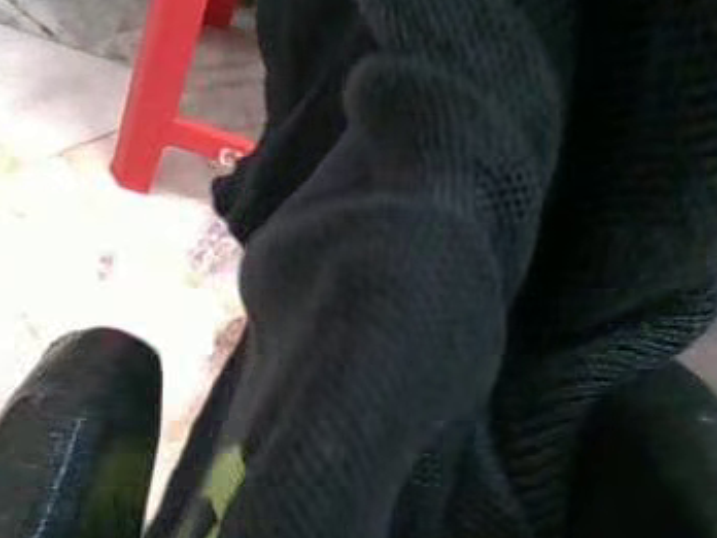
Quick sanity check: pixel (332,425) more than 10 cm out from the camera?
Nope.

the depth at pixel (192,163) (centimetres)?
Approx. 109.4 cm.

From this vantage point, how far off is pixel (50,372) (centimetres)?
Approx. 8.1 cm.

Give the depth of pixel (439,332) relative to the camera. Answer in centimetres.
Approx. 6.5 cm.

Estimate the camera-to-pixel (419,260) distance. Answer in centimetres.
Approx. 6.7 cm.

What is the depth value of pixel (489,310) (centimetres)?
Approx. 6.9 cm.

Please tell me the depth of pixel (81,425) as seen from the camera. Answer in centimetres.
Approx. 7.1 cm.

